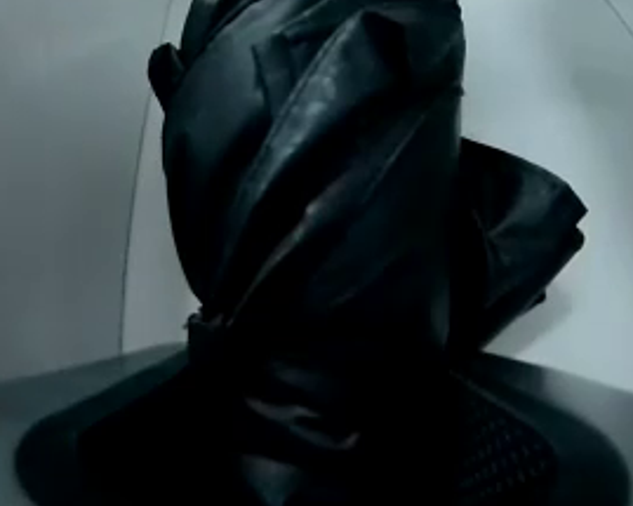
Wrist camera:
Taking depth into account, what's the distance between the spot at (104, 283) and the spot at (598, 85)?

around 22.8cm

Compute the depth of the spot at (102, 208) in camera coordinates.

around 11.5cm

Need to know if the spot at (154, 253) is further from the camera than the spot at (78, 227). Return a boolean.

true

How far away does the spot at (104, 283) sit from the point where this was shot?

around 11.6cm

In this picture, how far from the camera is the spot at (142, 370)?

around 8.4cm

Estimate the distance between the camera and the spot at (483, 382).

around 8.4cm

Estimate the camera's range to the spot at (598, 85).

around 13.0cm

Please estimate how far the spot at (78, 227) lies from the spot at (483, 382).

around 12.6cm

